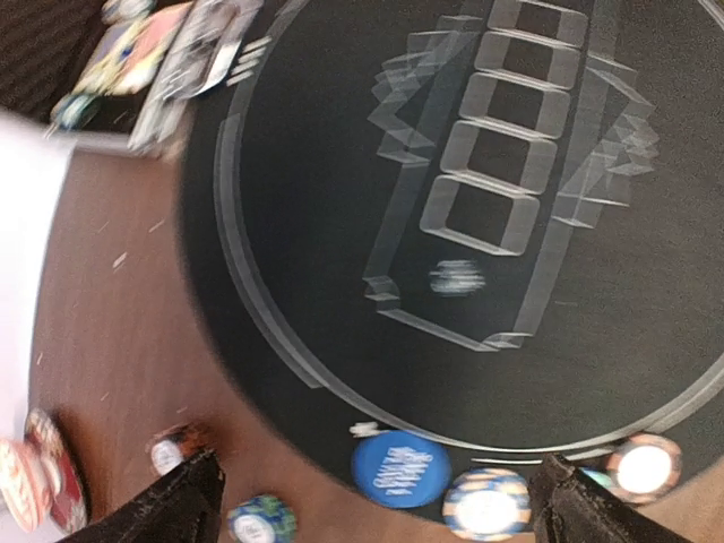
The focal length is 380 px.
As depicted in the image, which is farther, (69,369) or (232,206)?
(69,369)

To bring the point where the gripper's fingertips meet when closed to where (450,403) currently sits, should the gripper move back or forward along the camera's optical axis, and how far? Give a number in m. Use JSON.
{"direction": "forward", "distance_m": 0.099}

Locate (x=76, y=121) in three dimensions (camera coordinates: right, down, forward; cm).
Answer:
(-30.7, -16.7, 28.9)

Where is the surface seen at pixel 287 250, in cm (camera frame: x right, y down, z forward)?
(-5.1, -1.9, 22.7)

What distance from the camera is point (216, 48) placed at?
10.08 inches

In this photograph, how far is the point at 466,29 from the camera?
20.2 centimetres

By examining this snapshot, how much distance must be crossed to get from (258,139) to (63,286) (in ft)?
0.927

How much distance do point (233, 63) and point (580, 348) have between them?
0.312 m

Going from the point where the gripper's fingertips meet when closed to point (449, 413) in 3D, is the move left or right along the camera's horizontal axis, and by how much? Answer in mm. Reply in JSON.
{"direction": "right", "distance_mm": 40}

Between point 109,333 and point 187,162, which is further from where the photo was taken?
point 109,333

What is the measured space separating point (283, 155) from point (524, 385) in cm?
19.9

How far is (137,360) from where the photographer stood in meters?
0.269

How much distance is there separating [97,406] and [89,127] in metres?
0.269

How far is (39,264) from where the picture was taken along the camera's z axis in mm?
346

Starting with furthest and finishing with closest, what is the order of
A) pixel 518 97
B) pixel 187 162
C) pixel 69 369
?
1. pixel 69 369
2. pixel 187 162
3. pixel 518 97

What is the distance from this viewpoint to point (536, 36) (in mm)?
188

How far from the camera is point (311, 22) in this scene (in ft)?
0.779

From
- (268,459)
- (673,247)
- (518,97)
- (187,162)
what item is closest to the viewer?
(673,247)

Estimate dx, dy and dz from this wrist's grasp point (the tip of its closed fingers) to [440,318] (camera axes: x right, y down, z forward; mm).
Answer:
(35, -34, 104)

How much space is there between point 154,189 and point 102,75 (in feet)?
0.558

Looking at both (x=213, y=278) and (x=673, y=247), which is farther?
(x=213, y=278)

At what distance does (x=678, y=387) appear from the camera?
15.4 cm

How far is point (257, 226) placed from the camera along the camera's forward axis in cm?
23.5

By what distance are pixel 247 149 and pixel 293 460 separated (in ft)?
0.686

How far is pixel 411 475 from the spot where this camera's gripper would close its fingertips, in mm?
113

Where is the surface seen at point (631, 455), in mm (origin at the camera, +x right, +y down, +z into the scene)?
(134, 89, 152)

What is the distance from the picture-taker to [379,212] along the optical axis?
21.1 centimetres
